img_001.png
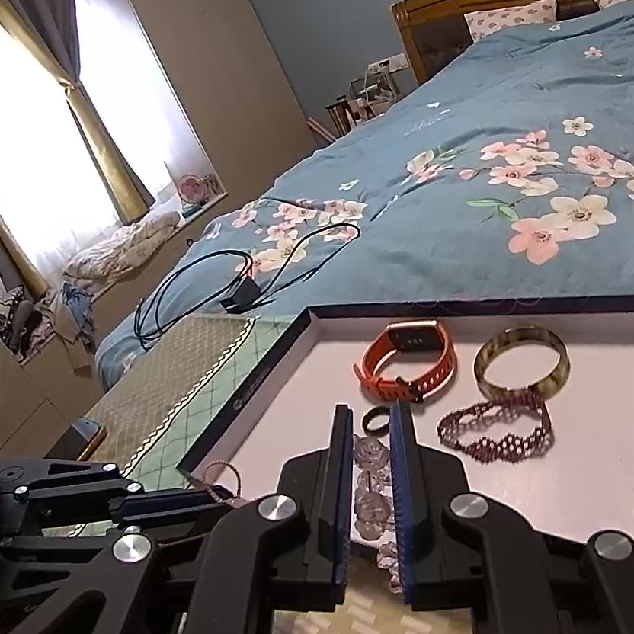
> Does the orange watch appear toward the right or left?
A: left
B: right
B
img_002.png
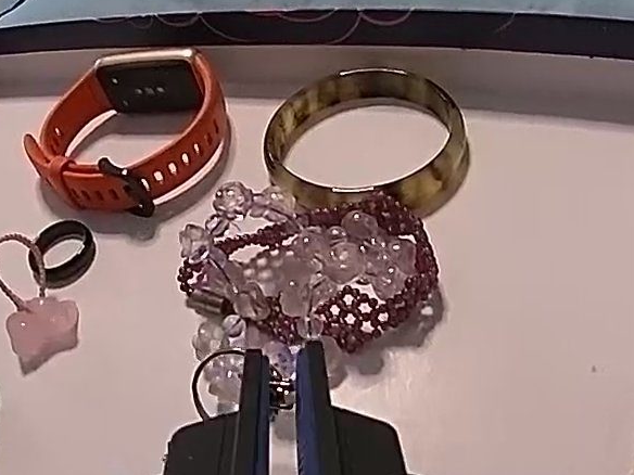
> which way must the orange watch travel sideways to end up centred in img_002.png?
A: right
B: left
A
